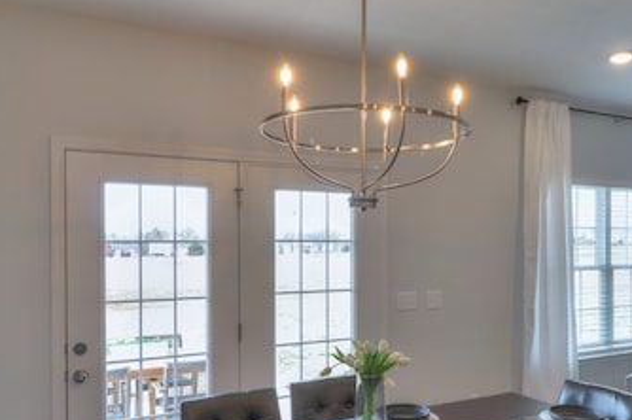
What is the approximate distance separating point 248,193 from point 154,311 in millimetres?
847

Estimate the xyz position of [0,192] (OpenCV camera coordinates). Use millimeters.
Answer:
(-1517, -72, 2910)

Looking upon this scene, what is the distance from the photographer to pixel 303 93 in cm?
361

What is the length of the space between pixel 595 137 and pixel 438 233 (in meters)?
1.91

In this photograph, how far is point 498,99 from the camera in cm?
429

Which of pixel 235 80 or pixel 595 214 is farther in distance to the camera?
pixel 595 214

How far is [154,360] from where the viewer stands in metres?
3.10

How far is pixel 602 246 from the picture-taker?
4.87m

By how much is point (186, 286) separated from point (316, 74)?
1.52 meters

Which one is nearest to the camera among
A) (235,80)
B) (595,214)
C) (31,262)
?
(31,262)

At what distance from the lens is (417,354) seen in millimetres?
3812

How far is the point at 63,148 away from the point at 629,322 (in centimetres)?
473

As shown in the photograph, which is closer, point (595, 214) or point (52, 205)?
point (52, 205)

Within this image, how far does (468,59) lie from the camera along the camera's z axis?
3.69 m

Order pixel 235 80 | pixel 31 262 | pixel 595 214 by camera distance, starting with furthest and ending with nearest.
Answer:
pixel 595 214 > pixel 235 80 > pixel 31 262

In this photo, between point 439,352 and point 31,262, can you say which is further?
point 439,352

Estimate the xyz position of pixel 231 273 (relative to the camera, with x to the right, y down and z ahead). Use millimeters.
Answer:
(-476, 373, 3300)

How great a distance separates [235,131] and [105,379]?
154 centimetres

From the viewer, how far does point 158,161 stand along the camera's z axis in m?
3.20

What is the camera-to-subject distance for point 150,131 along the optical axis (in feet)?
10.6

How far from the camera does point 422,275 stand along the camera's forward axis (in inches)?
153

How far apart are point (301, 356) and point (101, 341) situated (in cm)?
114

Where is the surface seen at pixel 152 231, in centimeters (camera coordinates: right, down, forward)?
(-87, 13, 315)
